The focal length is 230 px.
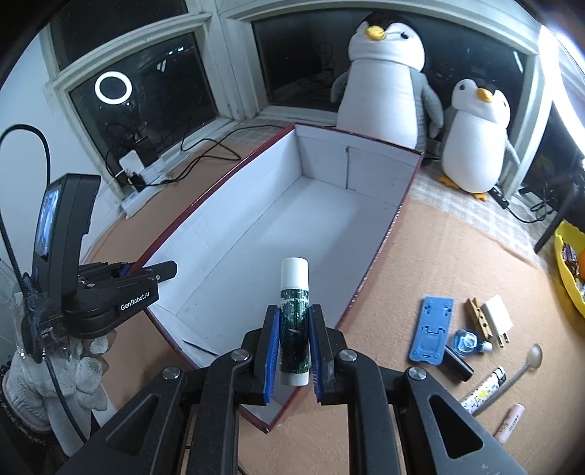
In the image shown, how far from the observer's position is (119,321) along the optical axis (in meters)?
0.111

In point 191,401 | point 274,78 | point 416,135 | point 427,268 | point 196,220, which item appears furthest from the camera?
point 274,78

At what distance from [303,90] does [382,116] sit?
0.406m

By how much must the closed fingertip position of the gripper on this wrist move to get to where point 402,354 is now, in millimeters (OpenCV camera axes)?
(112, 68, 68)

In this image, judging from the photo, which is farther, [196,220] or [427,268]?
[427,268]

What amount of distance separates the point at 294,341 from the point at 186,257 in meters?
0.176

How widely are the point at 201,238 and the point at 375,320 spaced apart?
213 millimetres

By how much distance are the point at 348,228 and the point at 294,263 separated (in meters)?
0.188

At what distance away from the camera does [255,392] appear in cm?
6.2

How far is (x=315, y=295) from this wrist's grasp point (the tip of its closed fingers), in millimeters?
123

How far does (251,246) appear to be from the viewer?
0.980ft

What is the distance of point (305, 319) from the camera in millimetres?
114

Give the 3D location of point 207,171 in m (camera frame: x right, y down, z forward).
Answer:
(-0.181, -0.175, 0.432)

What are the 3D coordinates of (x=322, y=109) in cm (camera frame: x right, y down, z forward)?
(7.4, -37.4, 49.3)

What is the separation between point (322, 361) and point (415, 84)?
0.391 m

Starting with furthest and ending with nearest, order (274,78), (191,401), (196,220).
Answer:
1. (274,78)
2. (196,220)
3. (191,401)

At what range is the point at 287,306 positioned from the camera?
0.115 m

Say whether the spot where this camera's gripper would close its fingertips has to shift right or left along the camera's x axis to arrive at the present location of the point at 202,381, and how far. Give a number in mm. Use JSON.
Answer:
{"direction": "left", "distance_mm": 34}

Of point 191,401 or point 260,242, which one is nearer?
point 191,401

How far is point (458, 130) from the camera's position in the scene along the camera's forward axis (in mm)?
249

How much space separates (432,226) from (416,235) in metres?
0.036

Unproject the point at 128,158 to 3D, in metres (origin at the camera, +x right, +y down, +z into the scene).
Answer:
(-0.358, -0.207, 0.361)

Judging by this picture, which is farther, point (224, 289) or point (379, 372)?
point (224, 289)

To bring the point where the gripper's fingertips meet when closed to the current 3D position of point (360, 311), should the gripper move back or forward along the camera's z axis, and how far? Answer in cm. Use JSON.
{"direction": "forward", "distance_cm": 10.3}

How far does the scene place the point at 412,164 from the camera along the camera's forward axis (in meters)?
0.235

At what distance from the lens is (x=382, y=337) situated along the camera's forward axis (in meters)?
0.212

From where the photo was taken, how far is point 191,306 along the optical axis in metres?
0.258
